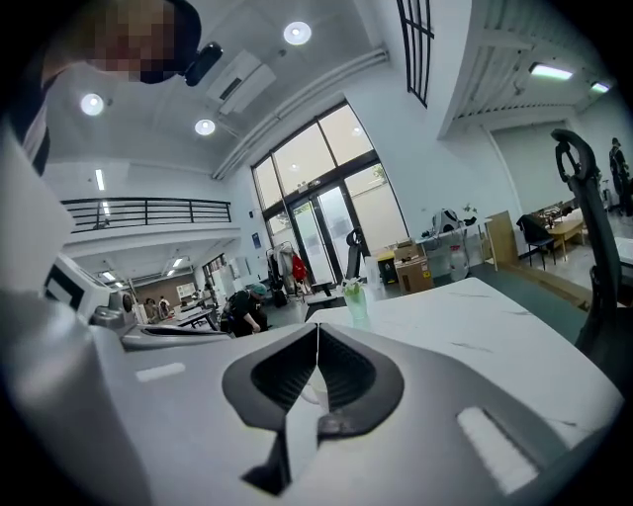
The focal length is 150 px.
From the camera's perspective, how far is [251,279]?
462.7cm

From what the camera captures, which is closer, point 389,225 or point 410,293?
point 410,293

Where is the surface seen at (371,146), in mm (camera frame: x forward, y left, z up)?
(2718, -1154, 2259)

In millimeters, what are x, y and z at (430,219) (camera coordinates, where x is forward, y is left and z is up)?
(2240, -1998, 563)

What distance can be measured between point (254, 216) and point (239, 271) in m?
1.795

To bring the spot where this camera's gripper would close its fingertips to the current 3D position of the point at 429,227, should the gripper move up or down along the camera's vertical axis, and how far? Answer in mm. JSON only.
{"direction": "up", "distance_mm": 479}

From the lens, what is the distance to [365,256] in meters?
3.230

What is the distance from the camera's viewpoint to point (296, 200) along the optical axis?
3.822 meters

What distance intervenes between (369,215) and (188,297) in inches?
346.99

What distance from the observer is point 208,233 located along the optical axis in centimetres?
386.5

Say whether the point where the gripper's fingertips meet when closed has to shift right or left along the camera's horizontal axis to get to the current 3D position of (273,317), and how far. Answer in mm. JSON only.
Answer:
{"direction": "left", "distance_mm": 954}

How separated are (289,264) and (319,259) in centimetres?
79.5

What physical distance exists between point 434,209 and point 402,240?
84.7cm

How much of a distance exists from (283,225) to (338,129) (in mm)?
2911

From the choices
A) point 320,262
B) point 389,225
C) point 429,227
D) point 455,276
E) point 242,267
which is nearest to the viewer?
point 455,276

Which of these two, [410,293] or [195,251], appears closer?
[410,293]

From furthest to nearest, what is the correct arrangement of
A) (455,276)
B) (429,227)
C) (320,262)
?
(320,262)
(429,227)
(455,276)

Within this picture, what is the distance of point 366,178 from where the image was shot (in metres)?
2.940

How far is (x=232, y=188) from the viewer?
4534mm

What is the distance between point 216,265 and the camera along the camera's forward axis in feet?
19.662

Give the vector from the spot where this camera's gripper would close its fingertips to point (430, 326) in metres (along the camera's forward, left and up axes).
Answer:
(0.207, -0.305, -0.145)

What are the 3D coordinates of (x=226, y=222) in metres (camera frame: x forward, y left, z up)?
(4.353, 2.932, 0.934)

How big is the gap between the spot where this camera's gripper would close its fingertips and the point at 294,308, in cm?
337.2

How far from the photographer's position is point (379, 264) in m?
2.766

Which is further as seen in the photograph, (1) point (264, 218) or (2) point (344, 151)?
(1) point (264, 218)

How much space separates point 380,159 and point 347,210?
127.5 centimetres

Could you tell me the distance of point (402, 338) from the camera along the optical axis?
0.322 m
